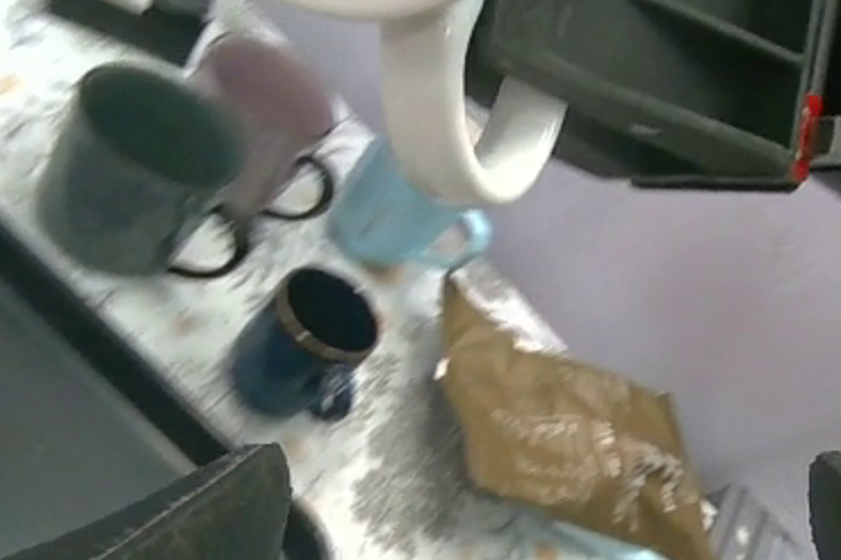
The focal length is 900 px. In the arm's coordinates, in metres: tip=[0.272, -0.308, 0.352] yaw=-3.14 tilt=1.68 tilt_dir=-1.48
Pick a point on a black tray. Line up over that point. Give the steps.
Black tray: pixel (7, 420)
Where the gripper would land: below the image
Offset right in the image ≈ -0.082 m
Offset up in the image ≈ 0.196 m
Image right, in the arm's axes = (cos(yaw), sin(yaw)) = (cos(-3.14), sin(-3.14)) = (-1.000, -0.002)
Image up, in the arm's axes = (-sin(yaw), cos(yaw)) = (0.002, -1.000)
Move = offset right · image right + offset up · image up = -0.082 · (-1.000, -0.002) + 0.196 · (0.002, -1.000) = (0.082, -0.196) m
Goal = tip + move = (0.272, -0.308) + (0.082, -0.196) = (0.354, -0.504) m
Length of the move = √(0.082² + (-0.196)²) = 0.212 m
Lined up to begin with (within 0.02 m)? 0.212 ≥ 0.02, so no
